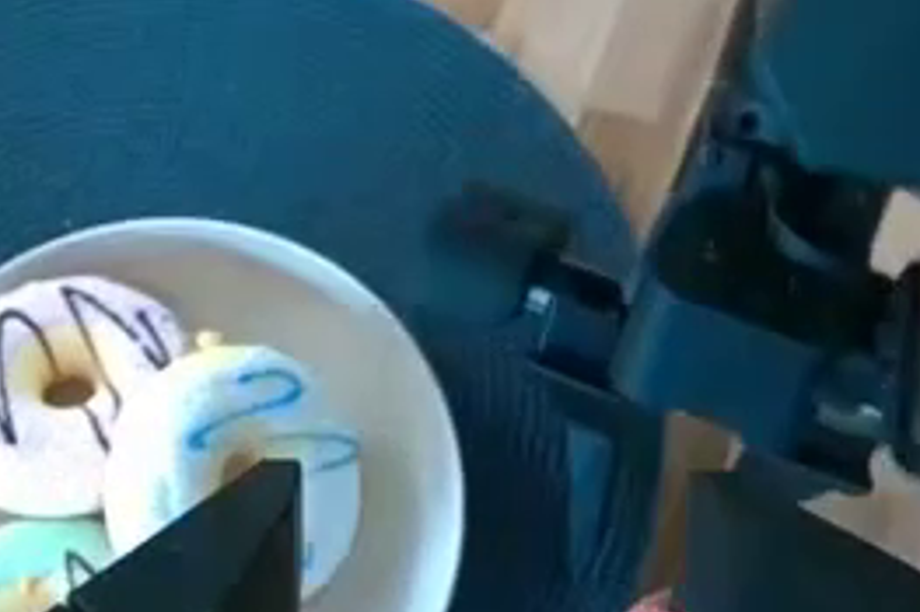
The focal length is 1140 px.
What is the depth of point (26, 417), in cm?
35.6
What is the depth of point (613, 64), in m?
0.464
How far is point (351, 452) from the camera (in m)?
0.371
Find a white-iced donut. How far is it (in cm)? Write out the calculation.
Pixel: (232, 410)
Opposite edges: (117, 433), (359, 489)
Span in the image = √((359 - 117)² + (489 - 433)²) = 248 px
Actual span ≈ 8.0 cm
Depth = focal length · actual span / span in the image = 1140 · 8.0 / 248 = 36.8 cm
